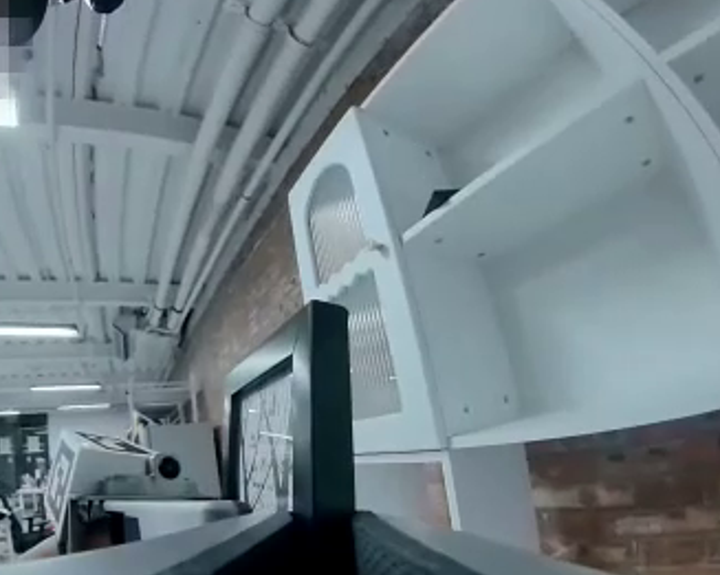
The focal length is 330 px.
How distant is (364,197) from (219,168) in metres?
1.270

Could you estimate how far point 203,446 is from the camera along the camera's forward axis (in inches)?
85.73

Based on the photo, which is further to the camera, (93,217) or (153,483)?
(93,217)

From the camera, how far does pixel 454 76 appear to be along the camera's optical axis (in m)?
0.619

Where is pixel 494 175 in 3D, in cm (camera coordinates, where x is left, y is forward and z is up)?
(-17.4, 42.5, 14.8)

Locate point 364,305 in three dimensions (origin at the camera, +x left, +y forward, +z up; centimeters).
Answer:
(-0.8, 60.7, -3.2)

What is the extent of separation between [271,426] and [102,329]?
432.6 cm

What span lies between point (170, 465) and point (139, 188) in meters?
2.252

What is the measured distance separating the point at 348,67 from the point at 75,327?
3231 millimetres

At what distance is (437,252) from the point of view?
58.8cm

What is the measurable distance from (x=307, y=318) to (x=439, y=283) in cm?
47.3

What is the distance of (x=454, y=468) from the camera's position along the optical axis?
0.423 meters

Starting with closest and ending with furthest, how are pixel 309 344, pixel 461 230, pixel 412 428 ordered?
pixel 309 344, pixel 412 428, pixel 461 230

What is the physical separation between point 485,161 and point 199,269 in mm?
2031

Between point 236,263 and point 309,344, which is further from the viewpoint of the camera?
point 236,263

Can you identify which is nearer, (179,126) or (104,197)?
(179,126)

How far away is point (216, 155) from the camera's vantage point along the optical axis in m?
1.490

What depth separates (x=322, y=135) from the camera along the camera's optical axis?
56.34 inches

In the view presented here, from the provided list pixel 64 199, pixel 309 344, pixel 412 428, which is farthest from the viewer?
pixel 64 199

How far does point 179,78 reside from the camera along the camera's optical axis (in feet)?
4.491

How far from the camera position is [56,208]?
1.717m

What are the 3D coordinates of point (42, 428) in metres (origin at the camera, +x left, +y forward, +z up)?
(3.900, 2.771, -1.587)

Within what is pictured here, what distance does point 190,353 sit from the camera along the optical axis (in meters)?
3.289
